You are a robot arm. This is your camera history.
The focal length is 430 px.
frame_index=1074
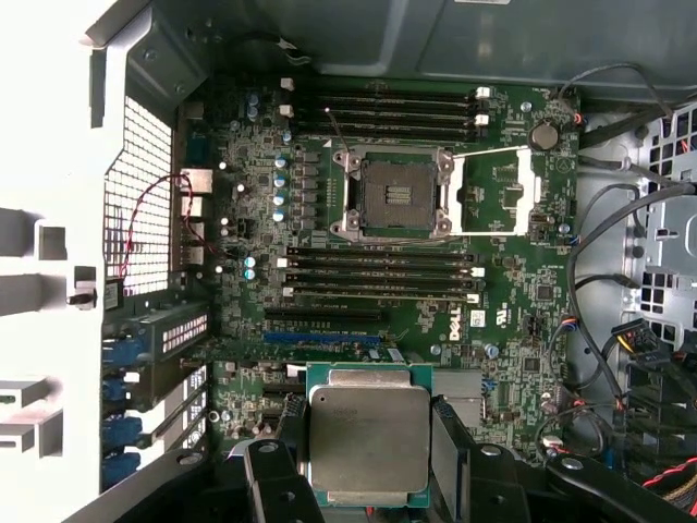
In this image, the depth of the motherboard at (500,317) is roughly 346 mm.
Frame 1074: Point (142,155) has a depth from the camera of 258 mm.
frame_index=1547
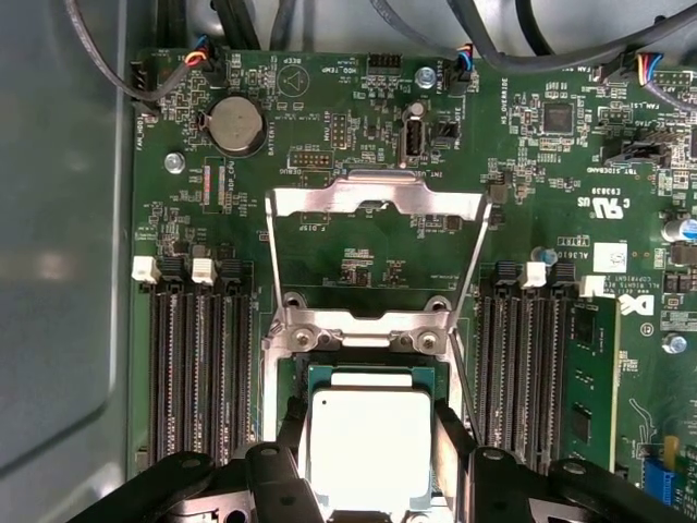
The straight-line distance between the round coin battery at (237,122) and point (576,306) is 142 mm.
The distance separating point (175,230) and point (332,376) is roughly 82 mm.
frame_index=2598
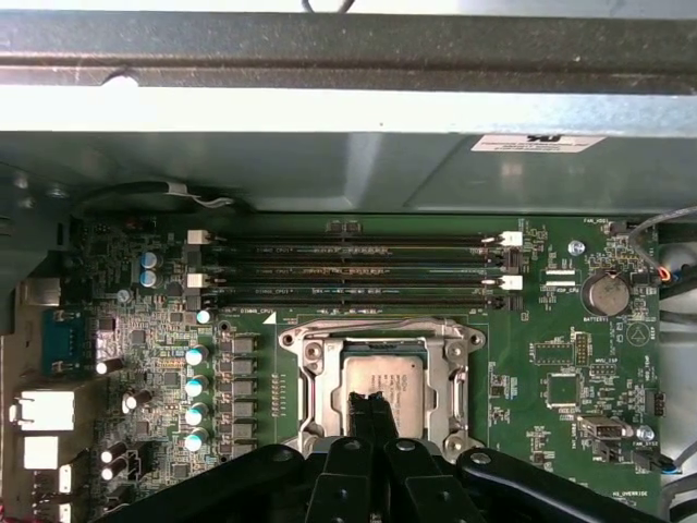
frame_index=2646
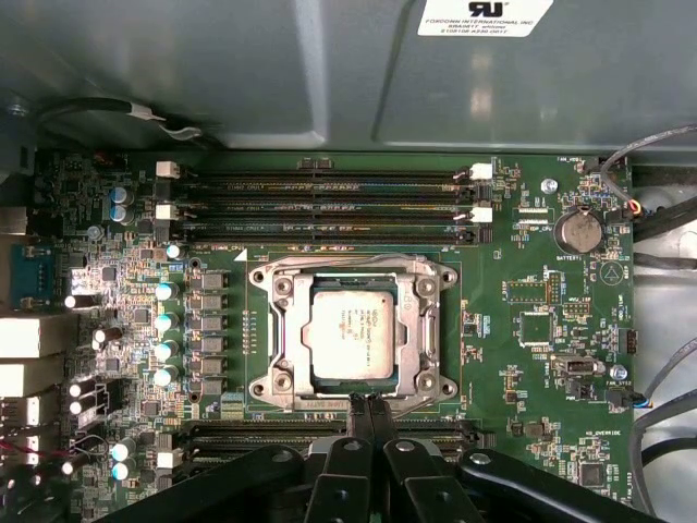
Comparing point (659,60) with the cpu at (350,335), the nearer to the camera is point (659,60).
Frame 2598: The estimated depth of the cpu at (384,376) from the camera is 211 mm.
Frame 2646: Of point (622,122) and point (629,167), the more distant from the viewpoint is point (629,167).
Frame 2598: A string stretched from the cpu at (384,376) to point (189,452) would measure 106 mm.
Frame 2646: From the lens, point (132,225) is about 218 mm away.
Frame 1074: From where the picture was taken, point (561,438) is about 349 mm away.
